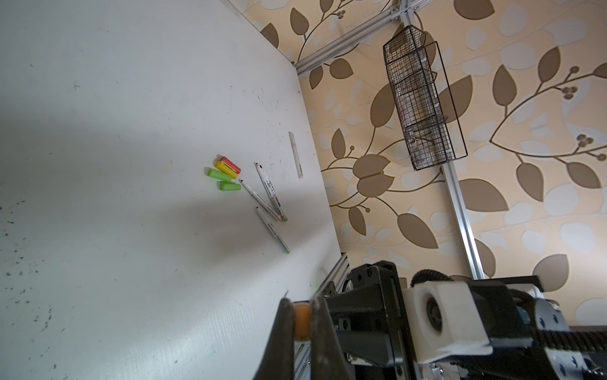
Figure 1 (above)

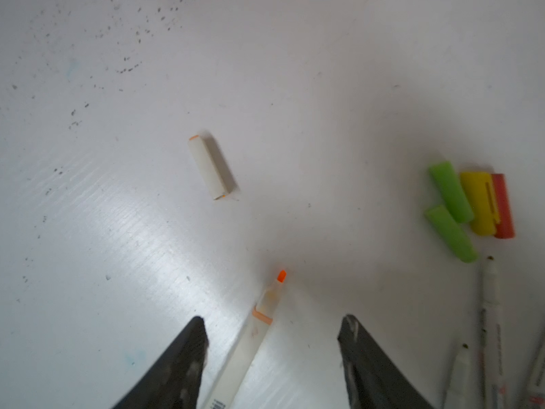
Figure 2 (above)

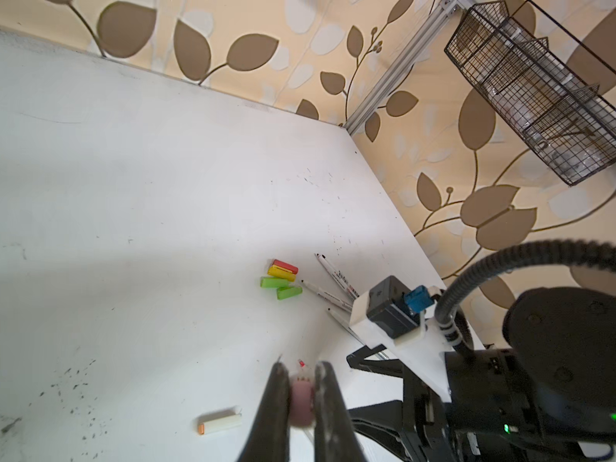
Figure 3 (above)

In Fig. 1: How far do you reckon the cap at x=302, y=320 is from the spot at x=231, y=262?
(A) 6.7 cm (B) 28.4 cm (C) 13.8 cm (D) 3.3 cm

B

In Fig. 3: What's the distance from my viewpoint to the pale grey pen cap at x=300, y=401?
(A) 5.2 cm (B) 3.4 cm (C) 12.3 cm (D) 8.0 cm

D

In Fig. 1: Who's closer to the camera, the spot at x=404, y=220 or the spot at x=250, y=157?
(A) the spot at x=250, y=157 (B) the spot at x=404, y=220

A

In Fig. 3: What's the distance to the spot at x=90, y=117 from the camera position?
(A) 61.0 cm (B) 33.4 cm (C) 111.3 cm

B

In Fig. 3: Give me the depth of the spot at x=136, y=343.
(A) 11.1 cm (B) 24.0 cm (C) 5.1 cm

B

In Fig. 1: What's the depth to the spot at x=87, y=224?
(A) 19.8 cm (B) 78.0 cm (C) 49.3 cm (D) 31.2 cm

A

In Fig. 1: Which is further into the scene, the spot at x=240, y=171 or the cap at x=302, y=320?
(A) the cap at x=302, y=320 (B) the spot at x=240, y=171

B

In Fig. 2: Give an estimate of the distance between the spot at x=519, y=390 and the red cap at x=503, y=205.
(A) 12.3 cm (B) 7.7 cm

A

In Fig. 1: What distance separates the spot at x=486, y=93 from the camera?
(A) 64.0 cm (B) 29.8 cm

A

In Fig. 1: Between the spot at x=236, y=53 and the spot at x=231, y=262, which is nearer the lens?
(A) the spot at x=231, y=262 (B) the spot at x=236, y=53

A

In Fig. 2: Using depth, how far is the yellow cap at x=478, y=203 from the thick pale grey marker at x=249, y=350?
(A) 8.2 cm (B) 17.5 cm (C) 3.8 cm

B

